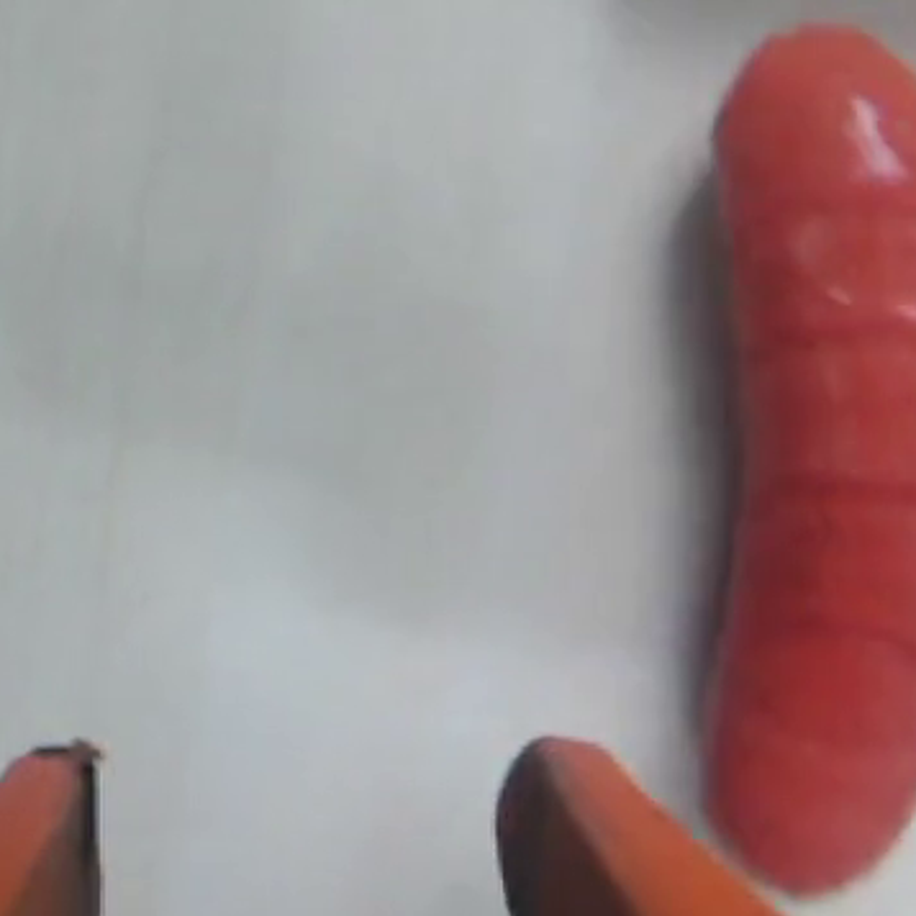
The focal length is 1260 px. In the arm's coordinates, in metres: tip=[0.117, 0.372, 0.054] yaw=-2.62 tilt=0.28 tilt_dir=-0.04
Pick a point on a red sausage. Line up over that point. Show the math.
Red sausage: at (868, 306)
Where the gripper would land: (409, 644)
Gap right in the picture: about 0.051 m
Gap up in the picture: about 0.049 m
Picture right, in the arm's axes = (cos(yaw), sin(yaw)) = (cos(-2.62), sin(-2.62)) = (-0.867, -0.498)
Picture up, in the arm's axes = (-sin(yaw), cos(yaw)) = (0.498, -0.867)
Move = gap right * picture right + gap up * picture up = 0.051 * (-0.867, -0.498) + 0.049 * (0.498, -0.867) = (-0.020, -0.068) m
Target = tip + move = (0.117, 0.372) + (-0.020, -0.068) = (0.097, 0.304) m
Length of the move = sqrt((-0.020)^2 + (-0.068)^2) = 0.071 m
Lined up before moving (within 0.02 m)? 0.071 >= 0.02, so no
